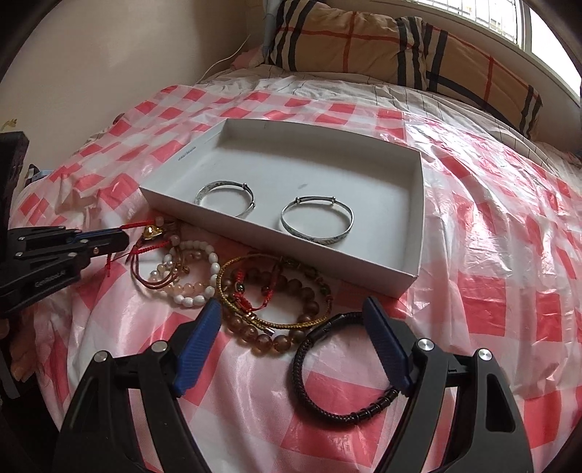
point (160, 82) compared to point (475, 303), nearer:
point (475, 303)
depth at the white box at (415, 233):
170 millimetres
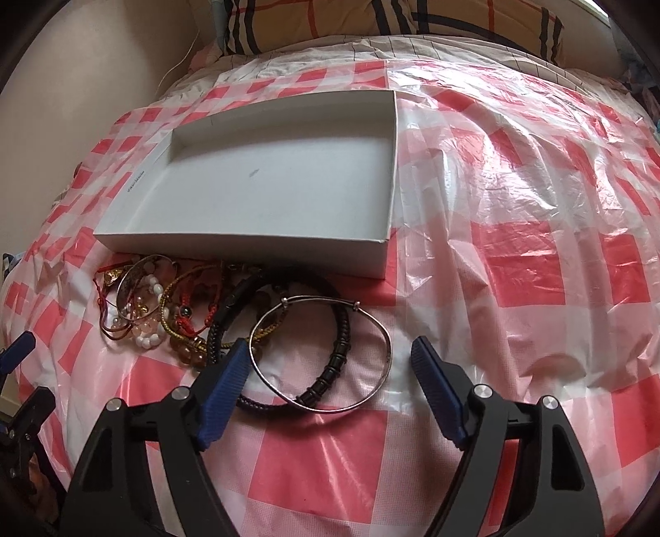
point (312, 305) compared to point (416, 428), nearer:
point (416, 428)
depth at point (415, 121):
197 millimetres
